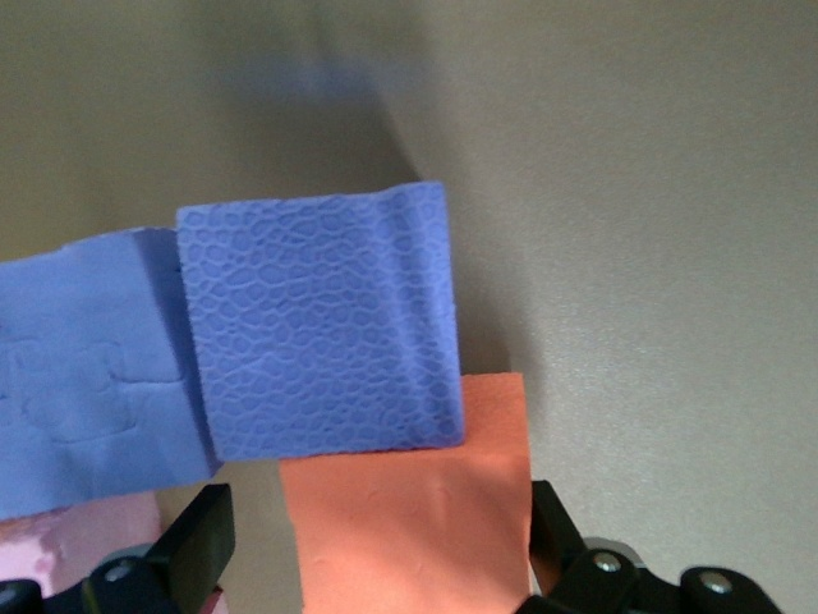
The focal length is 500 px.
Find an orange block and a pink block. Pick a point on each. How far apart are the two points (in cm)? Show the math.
Orange block: pixel (418, 531), depth ≈ 11.8 cm
Pink block: pixel (53, 549), depth ≈ 12.7 cm
Offset in the image plane ≈ 9.5 cm
Depth offset = 12.7 - 11.8 = 0.9 cm
Straight-line distance = sqrt(offset in the image plane^2 + depth offset^2) = sqrt(9.5^2 + 0.9^2) = 9.5 cm
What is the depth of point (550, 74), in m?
0.156
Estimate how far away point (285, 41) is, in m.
0.158
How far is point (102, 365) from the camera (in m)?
0.112
